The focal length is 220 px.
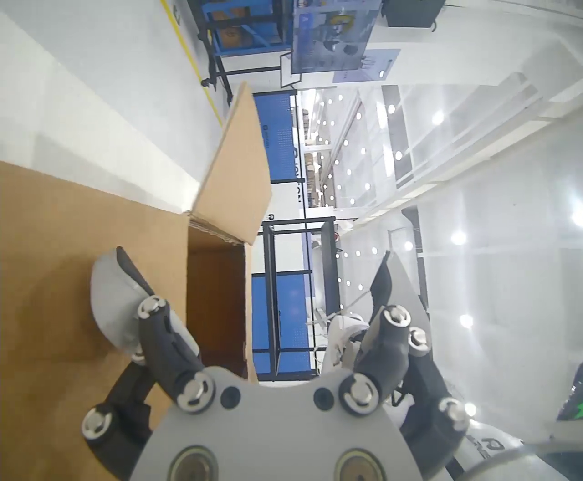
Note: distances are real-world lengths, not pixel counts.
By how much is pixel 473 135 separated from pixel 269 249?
473.7 cm

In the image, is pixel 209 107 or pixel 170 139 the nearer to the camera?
pixel 170 139

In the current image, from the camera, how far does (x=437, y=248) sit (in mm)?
4639

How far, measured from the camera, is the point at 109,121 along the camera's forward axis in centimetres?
27.5

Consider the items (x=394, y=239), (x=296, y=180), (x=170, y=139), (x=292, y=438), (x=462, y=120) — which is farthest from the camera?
(x=394, y=239)

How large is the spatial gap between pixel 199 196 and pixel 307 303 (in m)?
3.28

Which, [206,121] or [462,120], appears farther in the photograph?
[462,120]

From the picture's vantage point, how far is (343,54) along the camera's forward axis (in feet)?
7.33

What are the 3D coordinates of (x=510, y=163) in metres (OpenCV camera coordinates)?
(4.088, -1.421, 3.531)

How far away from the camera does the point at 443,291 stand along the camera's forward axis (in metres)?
4.47

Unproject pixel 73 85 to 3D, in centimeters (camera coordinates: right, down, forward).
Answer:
(-22.8, -17.7, 21.9)

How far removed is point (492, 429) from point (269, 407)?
0.61 meters

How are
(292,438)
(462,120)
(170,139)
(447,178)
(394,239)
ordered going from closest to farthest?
1. (292,438)
2. (170,139)
3. (462,120)
4. (447,178)
5. (394,239)

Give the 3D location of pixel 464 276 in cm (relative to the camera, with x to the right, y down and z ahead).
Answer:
(363.6, 62.4, 410.5)

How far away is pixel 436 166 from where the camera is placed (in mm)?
4209

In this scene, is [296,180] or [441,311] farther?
[441,311]

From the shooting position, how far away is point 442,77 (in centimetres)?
321.7

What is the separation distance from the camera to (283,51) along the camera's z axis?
2.58m

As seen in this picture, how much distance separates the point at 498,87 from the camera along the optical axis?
3.30m

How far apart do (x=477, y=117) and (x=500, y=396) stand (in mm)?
4760

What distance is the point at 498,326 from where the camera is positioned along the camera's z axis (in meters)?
3.49

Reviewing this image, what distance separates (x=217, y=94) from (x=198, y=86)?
0.66 m

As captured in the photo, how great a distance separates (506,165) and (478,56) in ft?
6.33
